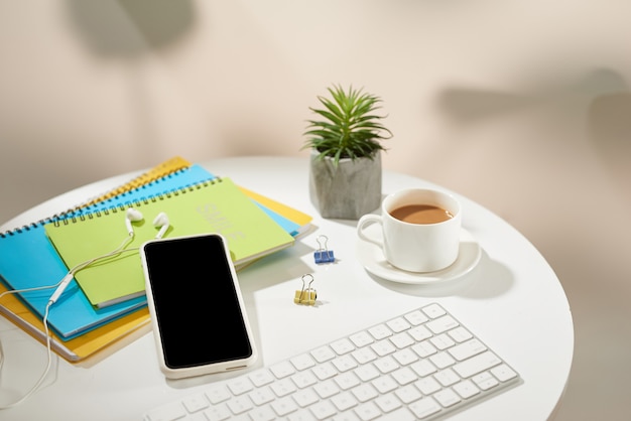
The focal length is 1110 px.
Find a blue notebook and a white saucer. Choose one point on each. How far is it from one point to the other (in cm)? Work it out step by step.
Blue notebook: pixel (172, 186), depth: about 119.5 cm
White saucer: pixel (406, 277), depth: about 104.0 cm
Difference in the image plane: about 25.6 cm
Depth difference = 119.5 - 104.0 = 15.5 cm
Distance = sqrt(difference in the image plane^2 + depth difference^2) = sqrt(25.6^2 + 15.5^2) = 29.9 cm
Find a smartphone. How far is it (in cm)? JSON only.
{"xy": [196, 306], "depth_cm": 97.6}
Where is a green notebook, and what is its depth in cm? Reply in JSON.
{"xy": [183, 221], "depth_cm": 111.1}
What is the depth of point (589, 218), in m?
1.53
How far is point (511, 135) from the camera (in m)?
1.57
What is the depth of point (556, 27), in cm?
147.3
